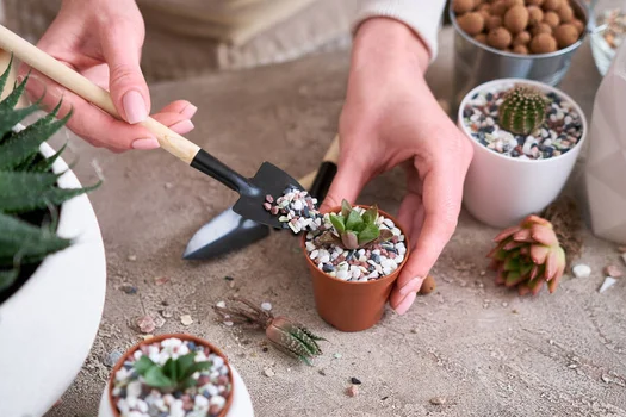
[INFO] the small shovel @ (163,135) range from camera: 0.643 m
[INFO] the terracotta pot @ (352,293) physical width: 0.059 m
[INFO] the white ceramic pot @ (514,175) camera range: 0.688 m
[INFO] required jaw opening for the white planter with cactus @ (519,148): 0.091 m
